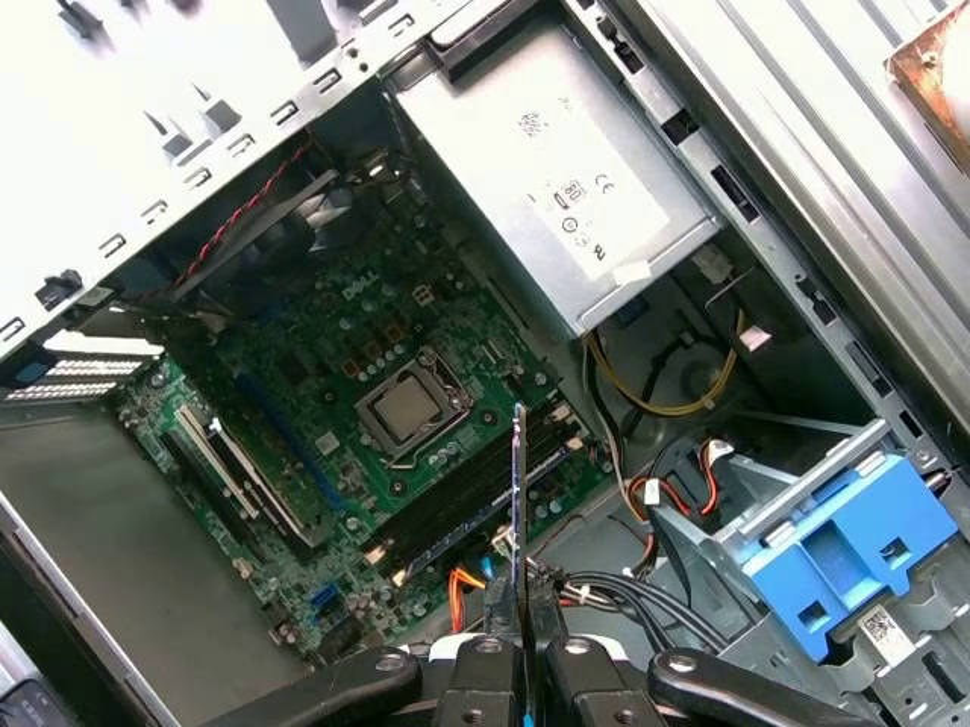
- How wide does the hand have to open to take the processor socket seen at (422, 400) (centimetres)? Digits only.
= 6.6
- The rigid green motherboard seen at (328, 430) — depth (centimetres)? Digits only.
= 39.7
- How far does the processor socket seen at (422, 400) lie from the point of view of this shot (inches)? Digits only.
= 15.4
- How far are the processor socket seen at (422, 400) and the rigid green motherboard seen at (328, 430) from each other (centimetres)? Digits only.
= 6.6
